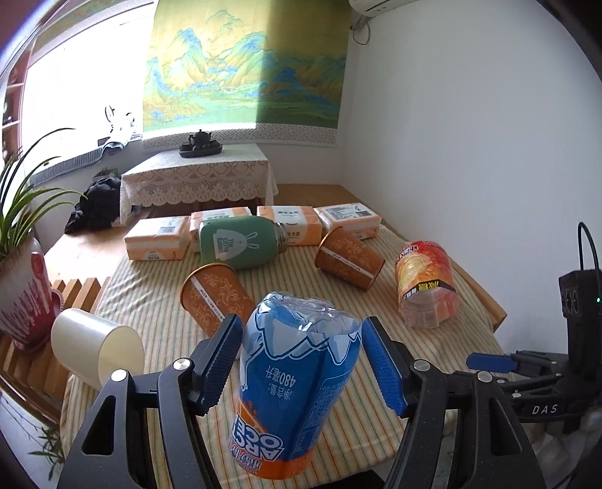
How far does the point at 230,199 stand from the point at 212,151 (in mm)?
321

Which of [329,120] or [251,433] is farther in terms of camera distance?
[329,120]

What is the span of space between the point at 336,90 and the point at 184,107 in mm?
1104

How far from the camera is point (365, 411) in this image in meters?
0.179

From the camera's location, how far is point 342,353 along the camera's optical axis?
9.2 cm

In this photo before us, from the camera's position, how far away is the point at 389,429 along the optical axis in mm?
161

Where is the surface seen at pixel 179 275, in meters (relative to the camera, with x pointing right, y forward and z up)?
(-0.185, 0.311, -0.029)

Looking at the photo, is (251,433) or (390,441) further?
(390,441)

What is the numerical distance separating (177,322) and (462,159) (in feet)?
3.601

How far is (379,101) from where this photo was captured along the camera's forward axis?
118.0 cm

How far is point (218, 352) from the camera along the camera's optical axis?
0.081m

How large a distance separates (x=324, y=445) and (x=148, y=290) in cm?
29.3

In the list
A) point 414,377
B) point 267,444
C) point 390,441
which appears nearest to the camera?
point 414,377

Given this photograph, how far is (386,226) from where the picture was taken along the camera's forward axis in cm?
130.9

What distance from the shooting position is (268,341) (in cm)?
9.4

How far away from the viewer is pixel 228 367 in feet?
0.283

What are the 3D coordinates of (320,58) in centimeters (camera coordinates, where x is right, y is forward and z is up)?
(12.9, 121.4, 143.2)
